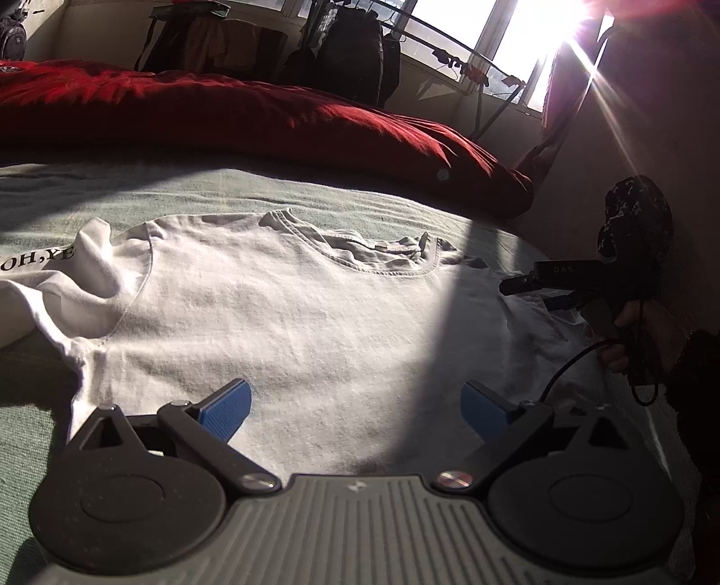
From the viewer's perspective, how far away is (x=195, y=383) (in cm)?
14.5

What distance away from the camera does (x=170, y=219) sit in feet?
0.821

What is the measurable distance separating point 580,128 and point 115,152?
2.087m

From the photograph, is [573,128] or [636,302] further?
[573,128]

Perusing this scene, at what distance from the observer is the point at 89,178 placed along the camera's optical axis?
28.5 cm

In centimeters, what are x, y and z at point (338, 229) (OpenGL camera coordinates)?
(-2.0, 7.9, -35.1)

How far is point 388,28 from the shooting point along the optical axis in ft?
5.549

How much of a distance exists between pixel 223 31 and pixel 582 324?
1737 millimetres

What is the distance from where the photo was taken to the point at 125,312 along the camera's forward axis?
0.149 m

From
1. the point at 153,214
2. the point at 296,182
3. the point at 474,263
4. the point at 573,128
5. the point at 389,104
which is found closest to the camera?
the point at 153,214

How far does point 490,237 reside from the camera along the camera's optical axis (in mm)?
608

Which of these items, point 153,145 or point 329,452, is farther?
point 153,145

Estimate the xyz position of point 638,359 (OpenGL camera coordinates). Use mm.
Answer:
(313, -62, -270)

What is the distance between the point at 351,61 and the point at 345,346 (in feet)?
4.926

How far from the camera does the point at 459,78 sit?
2225mm

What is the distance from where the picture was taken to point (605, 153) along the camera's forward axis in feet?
4.172

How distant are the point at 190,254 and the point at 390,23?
254.2 cm

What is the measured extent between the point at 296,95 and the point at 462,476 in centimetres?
68.3

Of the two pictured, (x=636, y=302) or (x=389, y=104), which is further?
(x=389, y=104)

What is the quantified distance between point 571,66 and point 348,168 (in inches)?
70.80

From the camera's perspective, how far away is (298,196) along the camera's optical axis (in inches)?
16.14

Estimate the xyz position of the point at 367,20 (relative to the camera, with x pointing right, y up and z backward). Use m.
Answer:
(0.052, 1.308, -1.135)

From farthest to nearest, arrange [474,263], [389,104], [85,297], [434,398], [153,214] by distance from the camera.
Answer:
[389,104] > [474,263] > [153,214] > [434,398] > [85,297]
